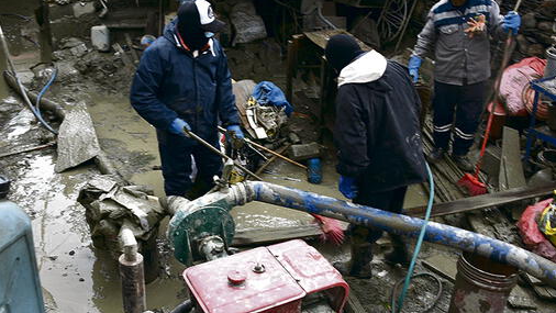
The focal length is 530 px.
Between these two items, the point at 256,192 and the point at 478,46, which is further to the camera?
the point at 478,46

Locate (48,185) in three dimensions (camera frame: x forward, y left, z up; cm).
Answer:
(601, 262, -33)

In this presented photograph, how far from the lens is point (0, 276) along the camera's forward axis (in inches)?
78.3

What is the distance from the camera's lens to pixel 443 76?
6.32 m

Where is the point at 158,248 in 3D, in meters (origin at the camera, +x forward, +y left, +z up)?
(4.96, 1.12, -0.86)

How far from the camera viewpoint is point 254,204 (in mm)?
5942

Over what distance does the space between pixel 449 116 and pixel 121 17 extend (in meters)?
6.52

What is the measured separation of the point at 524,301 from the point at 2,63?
938 cm

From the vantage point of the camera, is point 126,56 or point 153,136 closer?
point 153,136

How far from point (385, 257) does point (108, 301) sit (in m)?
2.48

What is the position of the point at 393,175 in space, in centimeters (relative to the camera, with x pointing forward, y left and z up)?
(421, -91, -15)

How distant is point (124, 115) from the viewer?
26.0 feet

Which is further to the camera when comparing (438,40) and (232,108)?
(438,40)

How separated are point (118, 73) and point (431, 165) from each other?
18.1 ft

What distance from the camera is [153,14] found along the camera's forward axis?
31.8ft

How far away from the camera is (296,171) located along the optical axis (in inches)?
263

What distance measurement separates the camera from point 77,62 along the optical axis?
9200 mm

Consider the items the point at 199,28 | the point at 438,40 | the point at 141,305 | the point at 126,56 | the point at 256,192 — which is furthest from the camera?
the point at 126,56

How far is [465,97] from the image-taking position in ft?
20.6

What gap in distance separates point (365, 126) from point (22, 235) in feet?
8.70

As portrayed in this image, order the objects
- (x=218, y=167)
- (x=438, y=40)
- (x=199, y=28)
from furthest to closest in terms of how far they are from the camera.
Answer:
(x=438, y=40), (x=218, y=167), (x=199, y=28)

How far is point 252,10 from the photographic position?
9.05m

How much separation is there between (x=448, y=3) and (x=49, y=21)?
23.4 ft
